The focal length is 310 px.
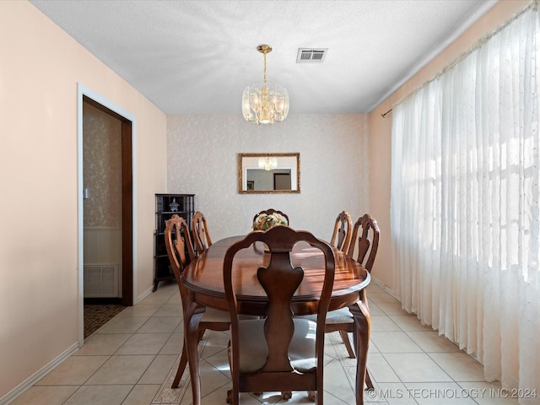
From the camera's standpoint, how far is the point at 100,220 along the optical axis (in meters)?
3.75

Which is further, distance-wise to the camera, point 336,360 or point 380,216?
point 380,216

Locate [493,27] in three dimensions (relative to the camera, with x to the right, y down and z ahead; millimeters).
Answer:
(1535, -1204, 2156)

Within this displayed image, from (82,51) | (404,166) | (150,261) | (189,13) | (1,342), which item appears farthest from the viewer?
(150,261)

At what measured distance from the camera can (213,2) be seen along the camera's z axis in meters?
2.10

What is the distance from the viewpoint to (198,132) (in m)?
4.91

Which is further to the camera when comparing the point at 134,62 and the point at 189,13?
the point at 134,62

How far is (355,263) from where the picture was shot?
2047 mm

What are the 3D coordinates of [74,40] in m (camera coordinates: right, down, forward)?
(-1.61, -1.34, 2.58)

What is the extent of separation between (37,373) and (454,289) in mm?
3125

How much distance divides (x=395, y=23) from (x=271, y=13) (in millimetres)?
944

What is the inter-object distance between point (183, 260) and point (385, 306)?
2481 millimetres

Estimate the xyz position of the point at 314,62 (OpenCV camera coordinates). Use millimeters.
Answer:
(425, -1349, 3010)

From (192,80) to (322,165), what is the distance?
7.66 feet

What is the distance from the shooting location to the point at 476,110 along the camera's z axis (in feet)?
7.28

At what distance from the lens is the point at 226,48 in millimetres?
2738

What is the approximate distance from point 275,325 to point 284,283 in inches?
7.7

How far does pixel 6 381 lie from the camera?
1889 millimetres

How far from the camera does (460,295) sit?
2.43 metres

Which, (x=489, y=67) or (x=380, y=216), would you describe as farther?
(x=380, y=216)

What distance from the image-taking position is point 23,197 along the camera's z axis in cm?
203

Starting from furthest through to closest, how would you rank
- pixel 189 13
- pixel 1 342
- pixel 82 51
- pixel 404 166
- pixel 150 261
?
pixel 150 261 → pixel 404 166 → pixel 82 51 → pixel 189 13 → pixel 1 342

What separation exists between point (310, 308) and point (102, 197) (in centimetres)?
324
